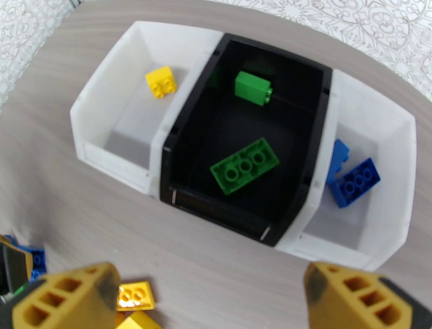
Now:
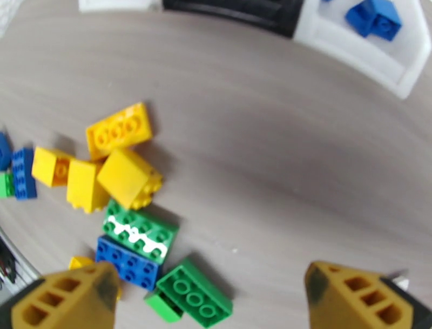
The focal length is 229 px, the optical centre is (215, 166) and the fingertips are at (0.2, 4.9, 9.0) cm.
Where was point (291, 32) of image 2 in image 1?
[274, 243]
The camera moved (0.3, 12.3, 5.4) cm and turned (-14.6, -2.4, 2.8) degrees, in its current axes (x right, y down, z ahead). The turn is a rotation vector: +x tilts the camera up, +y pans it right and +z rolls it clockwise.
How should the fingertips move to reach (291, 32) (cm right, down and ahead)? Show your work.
Same point in image 1: (274, 243)
Lens distortion: too large to triangulate
Estimated depth ≈ 14.8 cm
Right of the camera ≈ 6.1 cm
Down from the camera ≈ -10.6 cm
Offset = (right, down, depth) - fingertips = (6.1, -10.6, 14.8) - (0.2, 4.9, 9.0) = (5.9, -15.5, 5.8) cm
Is that point where the fingertips would close? no
